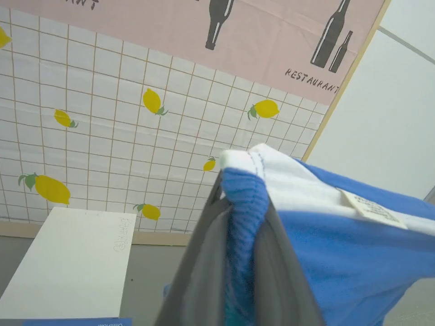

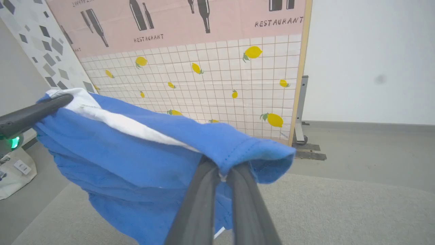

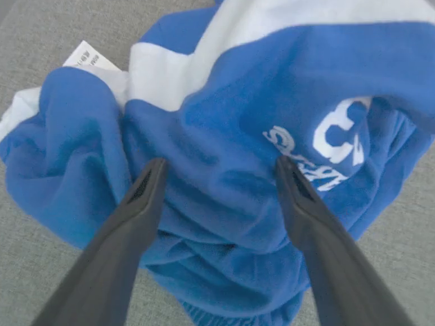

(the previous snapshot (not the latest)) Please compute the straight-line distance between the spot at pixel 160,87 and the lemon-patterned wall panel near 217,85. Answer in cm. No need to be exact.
The direct distance between the spot at pixel 160,87 and the lemon-patterned wall panel near 217,85 works out to 35 cm.
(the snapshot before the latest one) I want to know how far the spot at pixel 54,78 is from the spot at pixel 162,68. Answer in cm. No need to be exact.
Measured point to point, the spot at pixel 54,78 and the spot at pixel 162,68 are 96 cm apart.
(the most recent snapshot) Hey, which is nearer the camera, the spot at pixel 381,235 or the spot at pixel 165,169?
Comparing the spot at pixel 381,235 and the spot at pixel 165,169, the smaller distance from the camera belongs to the spot at pixel 165,169.
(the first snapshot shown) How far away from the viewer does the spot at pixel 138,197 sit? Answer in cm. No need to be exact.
The image puts the spot at pixel 138,197 at a depth of 64 cm.
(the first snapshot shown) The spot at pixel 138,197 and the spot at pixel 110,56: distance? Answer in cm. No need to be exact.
distance from the spot at pixel 138,197 to the spot at pixel 110,56 is roughly 37 cm
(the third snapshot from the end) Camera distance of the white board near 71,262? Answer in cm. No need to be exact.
The camera sees the white board near 71,262 at a depth of 51 cm.
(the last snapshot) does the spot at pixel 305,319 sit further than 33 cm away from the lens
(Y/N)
N
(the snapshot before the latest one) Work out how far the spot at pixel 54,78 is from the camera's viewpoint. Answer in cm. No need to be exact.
The z-distance from the camera to the spot at pixel 54,78 is 119 cm.
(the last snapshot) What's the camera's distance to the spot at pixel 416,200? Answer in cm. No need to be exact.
The camera sees the spot at pixel 416,200 at a depth of 17 cm.
